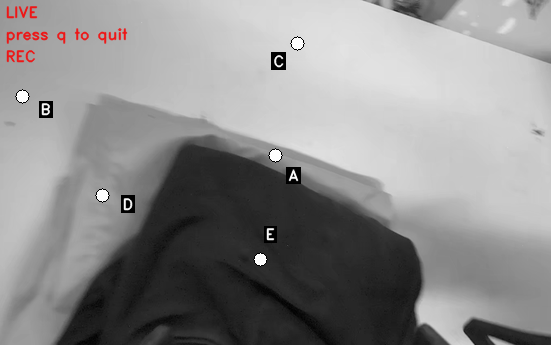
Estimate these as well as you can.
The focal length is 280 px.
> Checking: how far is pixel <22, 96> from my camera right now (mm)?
268
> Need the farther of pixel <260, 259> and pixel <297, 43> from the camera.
pixel <297, 43>
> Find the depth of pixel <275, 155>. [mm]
295
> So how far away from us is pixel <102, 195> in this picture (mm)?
238
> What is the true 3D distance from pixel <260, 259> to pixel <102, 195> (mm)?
141
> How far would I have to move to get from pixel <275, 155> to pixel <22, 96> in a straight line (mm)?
237
